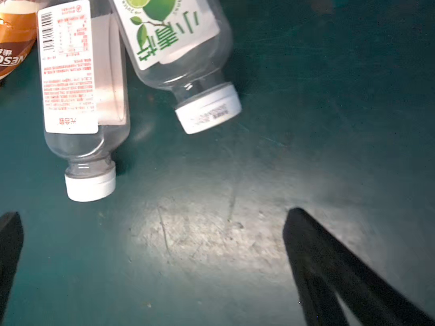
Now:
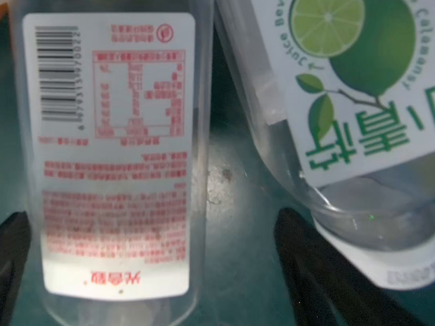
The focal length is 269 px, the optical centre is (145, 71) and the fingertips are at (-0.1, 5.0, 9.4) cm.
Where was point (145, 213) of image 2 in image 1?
[76, 87]
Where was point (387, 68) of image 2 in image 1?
[165, 7]
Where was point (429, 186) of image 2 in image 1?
[200, 65]
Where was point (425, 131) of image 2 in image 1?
[185, 33]
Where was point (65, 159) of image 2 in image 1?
[49, 65]
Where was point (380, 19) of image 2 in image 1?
out of view
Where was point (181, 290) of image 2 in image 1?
[95, 131]
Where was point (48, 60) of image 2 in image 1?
[44, 26]
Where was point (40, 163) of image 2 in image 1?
[42, 69]
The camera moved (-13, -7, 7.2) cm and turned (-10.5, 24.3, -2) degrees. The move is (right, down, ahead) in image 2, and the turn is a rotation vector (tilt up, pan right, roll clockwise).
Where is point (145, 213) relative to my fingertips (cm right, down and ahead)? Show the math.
In image 1: (76, 87)
Lens distortion: small
With the camera's turn undone = (76, 87) rotated by (10.5, -24.3, 2) degrees = (-72, 29)
Parallax in x = -72 - 145 = -217 px
Pixels from centre = -72 - 145 = -217 px
Depth = (focal length × move right - pixels from centre × move ahead) / parallax = (269 × (-13) - (-217) × 7.2) / (-217) = (-3497 - (-1562.4)) / (-217) = -1934.6 / (-217) = 8.9 cm
Right of the camera ≈ 0.0 cm
Down from the camera ≈ 4.4 cm
From the fingertips = (right, down, depth) - fingertips = (0.0, 4.4, 8.9) - (-0.1, 5.0, 9.4) = (0.1, -0.6, -0.5) cm
If I closed now, would that point be between the fingertips? yes
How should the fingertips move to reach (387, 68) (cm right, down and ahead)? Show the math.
In image 1: (165, 7)
Lens distortion: small
With the camera's turn undone = (165, 7) rotated by (10.5, -24.3, 2) degrees = (47, -56)
Parallax in x = 47 - 387 = -340 px
Pixels from centre = 47 - 145 = -98 px
Depth = (focal length × move right - pixels from centre × move ahead) / parallax = (269 × (-13) - (-98) × 7.2) / (-340) = (-3497 - (-705.6)) / (-340) = -2791.4 / (-340) = 8.2 cm
Right of the camera = (x - centre x) × depth / focal length = (387 - 145) × 8.2 / 269 = 7.4 cm
Down from the camera = (y - centre y) × depth / focal length = (68 - 71) × 8.2 / 269 = -0.1 cm
From the fingertips = (right, down, depth) - fingertips = (7.4, -0.1, 8.2) - (-0.1, 5.0, 9.4) = (7.5, -5.1, -1.2) cm
If I closed now, would that point be between the fingertips? no
